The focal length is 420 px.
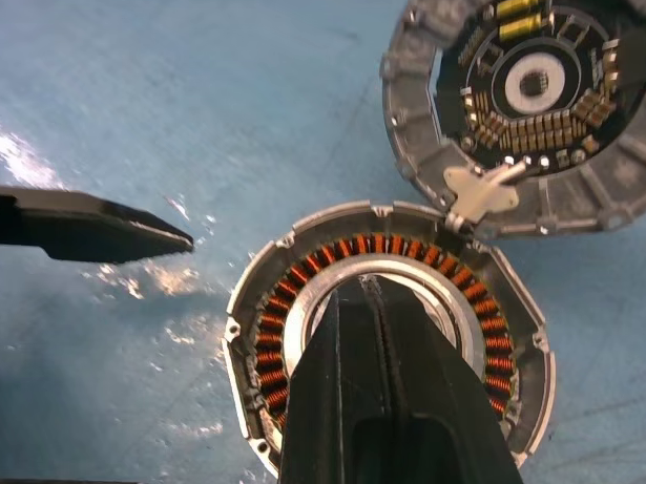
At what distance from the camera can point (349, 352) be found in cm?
7.0

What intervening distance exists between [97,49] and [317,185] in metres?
0.18

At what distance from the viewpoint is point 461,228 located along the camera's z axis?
133mm

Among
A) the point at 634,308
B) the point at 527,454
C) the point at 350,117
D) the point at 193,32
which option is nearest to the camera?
the point at 527,454

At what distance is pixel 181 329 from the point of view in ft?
0.56

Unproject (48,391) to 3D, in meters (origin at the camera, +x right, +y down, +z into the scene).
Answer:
(-0.108, 0.059, 0.160)

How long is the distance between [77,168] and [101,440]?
0.444ft

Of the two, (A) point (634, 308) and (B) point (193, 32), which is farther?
(B) point (193, 32)

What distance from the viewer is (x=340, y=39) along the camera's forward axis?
0.807ft

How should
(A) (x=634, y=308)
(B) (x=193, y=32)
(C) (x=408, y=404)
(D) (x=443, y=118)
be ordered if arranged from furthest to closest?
(B) (x=193, y=32), (A) (x=634, y=308), (D) (x=443, y=118), (C) (x=408, y=404)

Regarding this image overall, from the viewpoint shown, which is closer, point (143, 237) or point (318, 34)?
point (143, 237)

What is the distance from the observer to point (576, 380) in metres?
0.15

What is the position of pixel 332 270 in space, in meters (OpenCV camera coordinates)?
(0.003, 0.010, 0.139)

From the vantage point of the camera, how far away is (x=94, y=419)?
0.15m

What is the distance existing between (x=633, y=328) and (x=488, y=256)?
0.286 ft

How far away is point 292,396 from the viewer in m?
0.07

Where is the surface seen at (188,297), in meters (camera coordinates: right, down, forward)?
(-0.057, 0.024, 0.176)

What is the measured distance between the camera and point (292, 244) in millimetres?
138

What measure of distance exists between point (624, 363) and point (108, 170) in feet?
0.81

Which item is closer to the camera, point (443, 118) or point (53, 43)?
point (443, 118)

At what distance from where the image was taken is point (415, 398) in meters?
0.06

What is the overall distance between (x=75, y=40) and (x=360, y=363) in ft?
0.99

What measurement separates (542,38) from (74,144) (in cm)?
22.4
